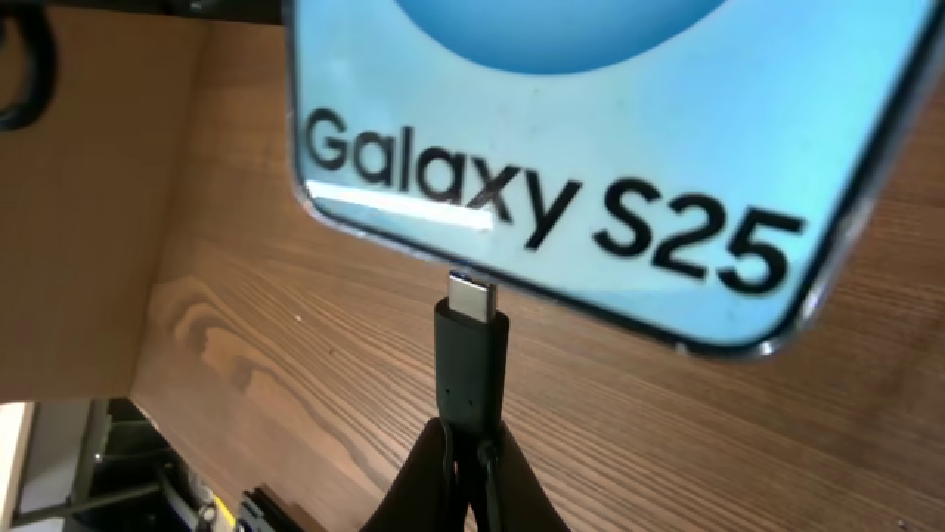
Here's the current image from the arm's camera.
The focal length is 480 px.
Q: How does the arm need to move the fingertips, in the gripper frame, to reach the phone at (625, 152) (millimeters)? Reply in plain English.
A: Move the gripper 17 millimeters right, 61 millimeters up and 21 millimeters back.
